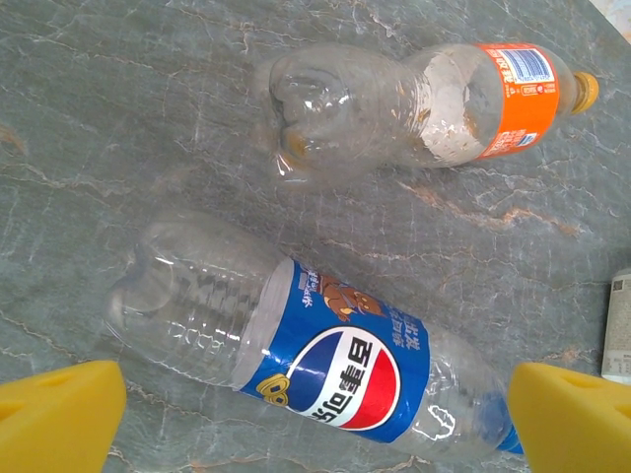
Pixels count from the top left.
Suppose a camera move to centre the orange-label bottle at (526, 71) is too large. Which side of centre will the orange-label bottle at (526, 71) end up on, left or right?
Left.
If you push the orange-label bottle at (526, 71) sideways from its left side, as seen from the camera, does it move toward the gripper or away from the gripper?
Away from the gripper.
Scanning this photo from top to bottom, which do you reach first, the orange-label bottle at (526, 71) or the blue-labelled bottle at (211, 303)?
The orange-label bottle.
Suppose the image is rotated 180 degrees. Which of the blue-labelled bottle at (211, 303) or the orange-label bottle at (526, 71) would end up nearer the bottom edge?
The orange-label bottle.
